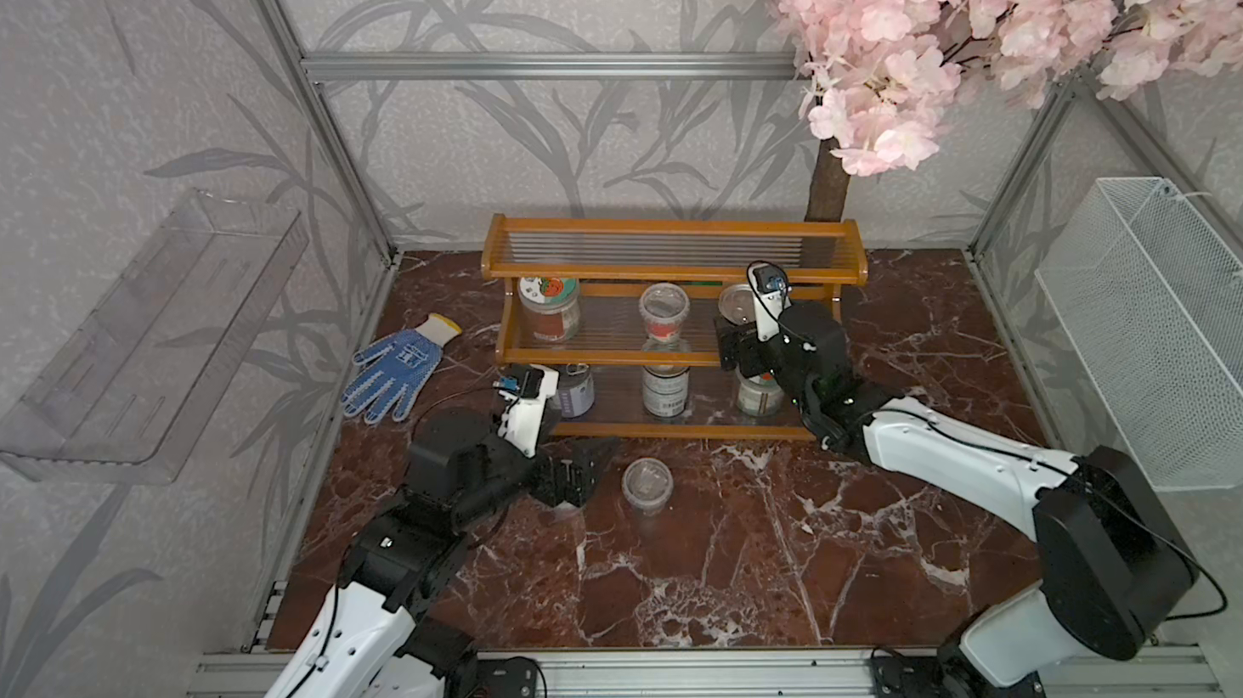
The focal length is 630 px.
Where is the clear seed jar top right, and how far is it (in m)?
(648, 483), 0.865 m
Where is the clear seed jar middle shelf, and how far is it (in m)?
(663, 306), 0.868 m
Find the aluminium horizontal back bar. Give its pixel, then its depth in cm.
(326, 67), 95.0 cm
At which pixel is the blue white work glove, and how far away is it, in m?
(395, 368), 1.055 m
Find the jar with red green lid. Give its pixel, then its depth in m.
(551, 304), 0.843 m
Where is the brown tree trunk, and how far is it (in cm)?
(828, 191), 90.3 cm
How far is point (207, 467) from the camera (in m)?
0.795
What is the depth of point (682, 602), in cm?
82.2
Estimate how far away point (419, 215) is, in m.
1.214
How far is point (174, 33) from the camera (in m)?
0.739
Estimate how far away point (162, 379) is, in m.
0.724
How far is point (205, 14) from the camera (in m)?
0.788
